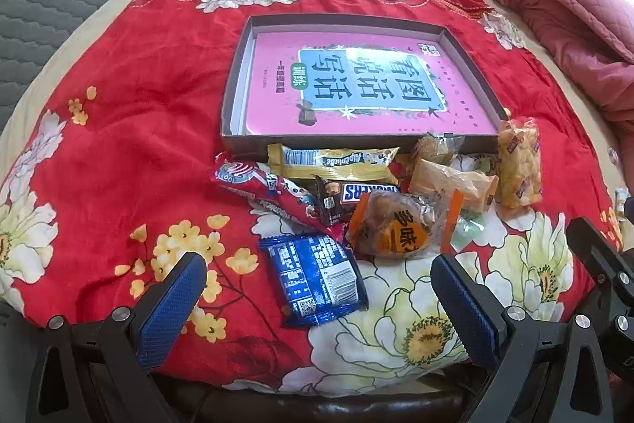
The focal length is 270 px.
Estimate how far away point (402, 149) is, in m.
0.243
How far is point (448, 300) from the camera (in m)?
0.092
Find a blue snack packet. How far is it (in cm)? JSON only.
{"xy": [322, 284], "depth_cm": 17.0}
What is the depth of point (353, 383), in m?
0.160
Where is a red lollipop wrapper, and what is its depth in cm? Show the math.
Pixel: (278, 194)
Edges: (215, 163), (344, 227)
Size in the image = √((344 - 215)² + (227 - 163)²) = 144 px
Real size ≈ 11.5 cm
Distance from the camera = focal length · real size / size in the image = 270 · 11.5 / 144 = 21.6 cm
